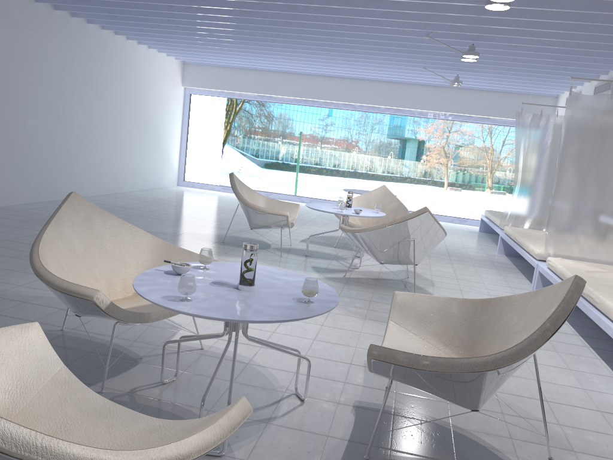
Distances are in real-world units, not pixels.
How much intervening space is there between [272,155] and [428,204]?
3.70m

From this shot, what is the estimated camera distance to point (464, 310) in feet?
8.23

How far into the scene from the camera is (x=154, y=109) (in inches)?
379

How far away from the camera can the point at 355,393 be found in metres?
2.52

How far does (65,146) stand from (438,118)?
636 cm

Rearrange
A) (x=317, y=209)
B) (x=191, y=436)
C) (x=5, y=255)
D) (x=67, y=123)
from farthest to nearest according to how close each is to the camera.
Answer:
1. (x=67, y=123)
2. (x=317, y=209)
3. (x=5, y=255)
4. (x=191, y=436)

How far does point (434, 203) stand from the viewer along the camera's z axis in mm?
11637

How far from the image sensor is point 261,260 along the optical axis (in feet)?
16.7

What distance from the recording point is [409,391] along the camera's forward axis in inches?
103

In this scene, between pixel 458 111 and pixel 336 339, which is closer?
pixel 336 339

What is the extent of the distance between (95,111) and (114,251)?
585 centimetres

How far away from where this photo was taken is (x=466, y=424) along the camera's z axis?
2.34 metres

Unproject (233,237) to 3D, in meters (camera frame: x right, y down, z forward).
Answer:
(-0.83, 0.09, 6.08)

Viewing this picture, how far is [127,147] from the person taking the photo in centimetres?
894

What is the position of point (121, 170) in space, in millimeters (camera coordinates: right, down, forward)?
(-3082, -991, 8831)

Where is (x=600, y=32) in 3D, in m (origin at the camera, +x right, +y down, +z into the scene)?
(2.73, -1.83, 4.94)

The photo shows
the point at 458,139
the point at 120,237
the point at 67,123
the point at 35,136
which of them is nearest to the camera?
the point at 120,237

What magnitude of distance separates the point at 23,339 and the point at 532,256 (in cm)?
481

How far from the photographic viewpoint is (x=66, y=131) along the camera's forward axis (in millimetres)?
7319

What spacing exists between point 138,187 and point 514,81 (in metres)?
6.57

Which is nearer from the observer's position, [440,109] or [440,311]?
[440,311]

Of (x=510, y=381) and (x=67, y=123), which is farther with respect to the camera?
(x=67, y=123)

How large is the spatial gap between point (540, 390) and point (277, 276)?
1.18 m
